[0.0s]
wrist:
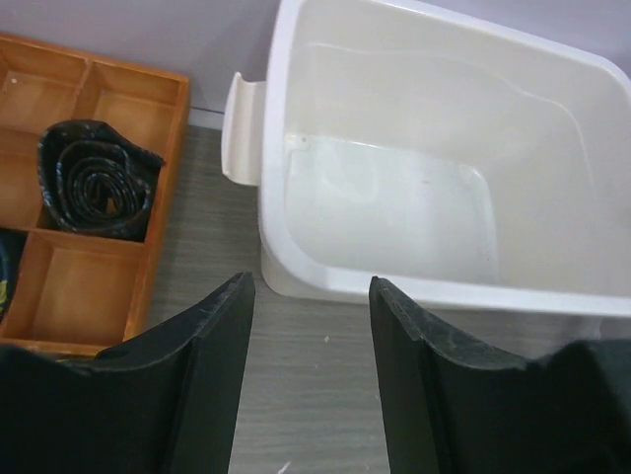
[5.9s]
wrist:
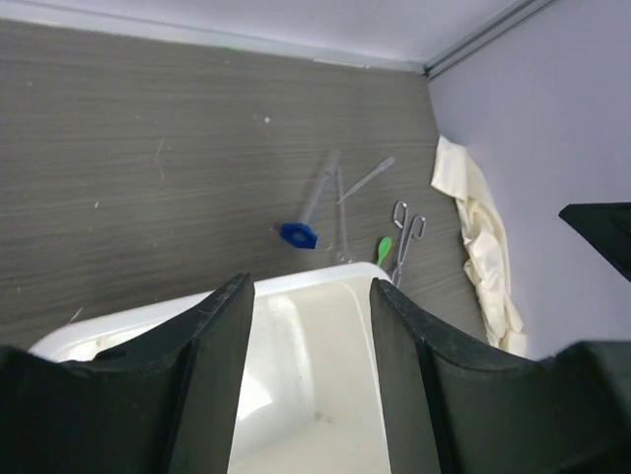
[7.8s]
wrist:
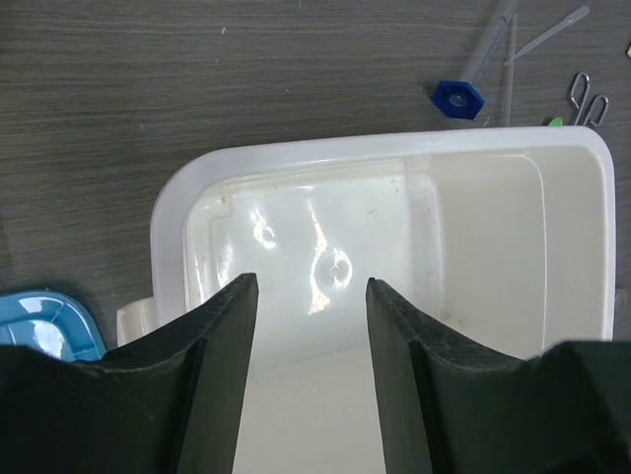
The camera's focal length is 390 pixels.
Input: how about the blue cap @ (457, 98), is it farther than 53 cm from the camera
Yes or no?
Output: no
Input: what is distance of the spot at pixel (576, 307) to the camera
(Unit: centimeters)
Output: 32.3
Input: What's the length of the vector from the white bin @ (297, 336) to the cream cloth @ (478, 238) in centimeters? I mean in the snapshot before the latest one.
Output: 42.1
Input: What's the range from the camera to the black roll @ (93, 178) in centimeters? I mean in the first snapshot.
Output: 33.2
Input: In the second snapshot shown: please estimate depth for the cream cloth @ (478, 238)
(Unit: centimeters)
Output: 74.3
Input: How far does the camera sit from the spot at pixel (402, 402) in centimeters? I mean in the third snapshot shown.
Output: 8.8
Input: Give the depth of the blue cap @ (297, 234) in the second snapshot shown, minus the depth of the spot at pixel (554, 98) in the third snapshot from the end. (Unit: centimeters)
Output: 16.0
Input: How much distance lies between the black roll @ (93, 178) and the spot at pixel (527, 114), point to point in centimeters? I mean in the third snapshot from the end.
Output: 42.4
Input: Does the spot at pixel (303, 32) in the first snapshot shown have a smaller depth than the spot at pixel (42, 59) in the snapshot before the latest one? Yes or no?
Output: yes
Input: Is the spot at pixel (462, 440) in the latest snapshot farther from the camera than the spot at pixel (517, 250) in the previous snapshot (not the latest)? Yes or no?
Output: no
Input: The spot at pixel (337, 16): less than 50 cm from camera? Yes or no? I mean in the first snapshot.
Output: yes
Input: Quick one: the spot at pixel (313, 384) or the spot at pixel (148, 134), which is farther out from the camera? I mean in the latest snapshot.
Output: spot at pixel (313, 384)
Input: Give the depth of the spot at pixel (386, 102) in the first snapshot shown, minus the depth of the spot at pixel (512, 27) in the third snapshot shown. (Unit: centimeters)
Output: -7.2
